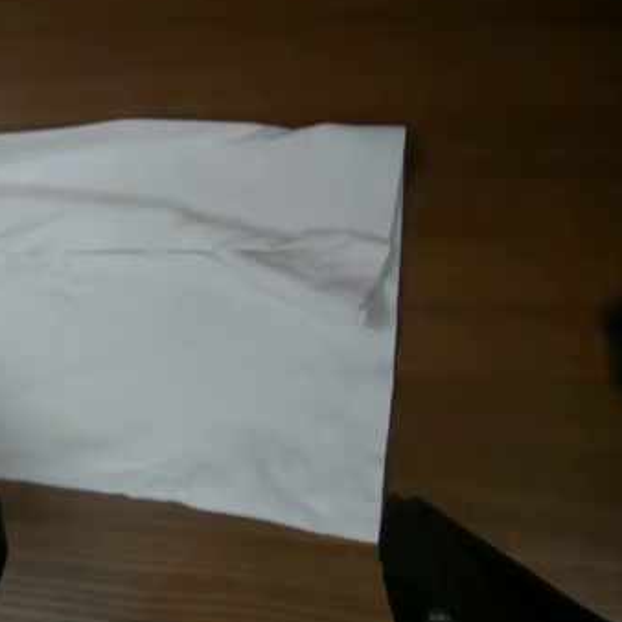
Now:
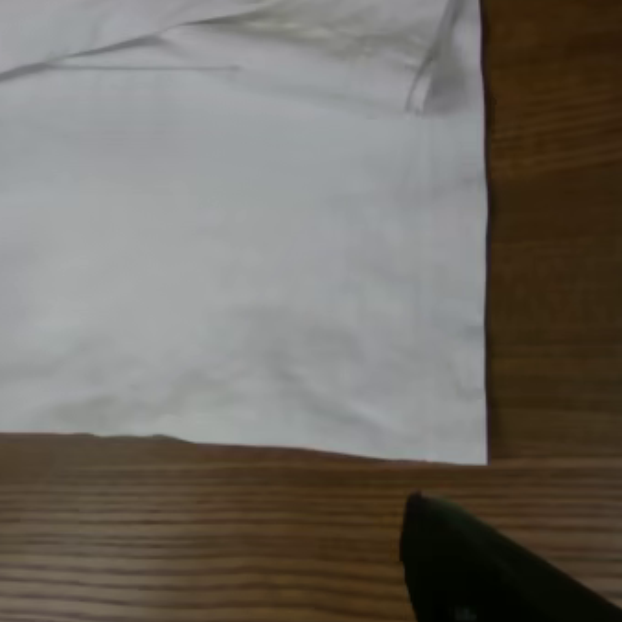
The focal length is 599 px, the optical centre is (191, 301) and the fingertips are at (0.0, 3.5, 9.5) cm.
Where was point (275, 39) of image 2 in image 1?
[284, 271]
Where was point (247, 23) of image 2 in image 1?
[267, 256]
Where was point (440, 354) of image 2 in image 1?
[357, 471]
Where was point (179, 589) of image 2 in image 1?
[170, 614]
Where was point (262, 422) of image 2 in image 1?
[243, 500]
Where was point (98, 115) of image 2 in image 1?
[166, 290]
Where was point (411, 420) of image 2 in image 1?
[336, 510]
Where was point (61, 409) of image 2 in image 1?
[106, 475]
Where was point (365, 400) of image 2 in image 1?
[309, 494]
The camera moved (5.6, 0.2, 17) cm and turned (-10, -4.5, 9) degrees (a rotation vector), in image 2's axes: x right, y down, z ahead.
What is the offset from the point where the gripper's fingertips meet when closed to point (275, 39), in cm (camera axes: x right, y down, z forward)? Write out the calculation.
In image 1: (284, 271)
Lens distortion: small
Without the rotation = (284, 271) rotated by (10, 4.5, -9) degrees = (321, 144)
Disparity in y = 144 - 39 = 105 px
Pixels from centre = 144 - 301 = -157 px
Depth = (focal length * move down - pixels from centre * move ahead) / disparity = (599 * 0.2 - (-157) * 17) / 105 = (119.8 - (-2669)) / 105 = 2788.8 / 105 = 26.6 cm
Right of the camera = (x - centre x) * depth / focal length = (275 - 191) * 26.6 / 599 = 3.7 cm
Down from the camera = (y - centre y) * depth / focal length = (39 - 301) * 26.6 / 599 = -11.6 cm
From the fingertips = (right, down, depth) - fingertips = (3.7, -11.6, 26.6) - (0.0, 3.5, 9.5) = (3.7, -15.1, 17.1) cm
Would closing now pinch that exact spot? no
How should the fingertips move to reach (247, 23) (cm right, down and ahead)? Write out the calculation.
In image 1: (267, 256)
Lens distortion: small
Without the rotation = (267, 256) rotated by (10, 4.5, -9) degrees = (302, 132)
Disparity in y = 132 - 23 = 109 px
Pixels from centre = 132 - 301 = -169 px
Depth = (focal length * move down - pixels from centre * move ahead) / disparity = (599 * 0.2 - (-169) * 17) / 109 = (119.8 - (-2873)) / 109 = 2992.8 / 109 = 27.5 cm
Right of the camera = (x - centre x) * depth / focal length = (247 - 191) * 27.5 / 599 = 2.6 cm
Down from the camera = (y - centre y) * depth / focal length = (23 - 301) * 27.5 / 599 = -12.8 cm
From the fingertips = (right, down, depth) - fingertips = (2.6, -12.8, 27.5) - (0.0, 3.5, 9.5) = (2.6, -16.3, 18.0) cm
Would closing now pinch that exact spot? no
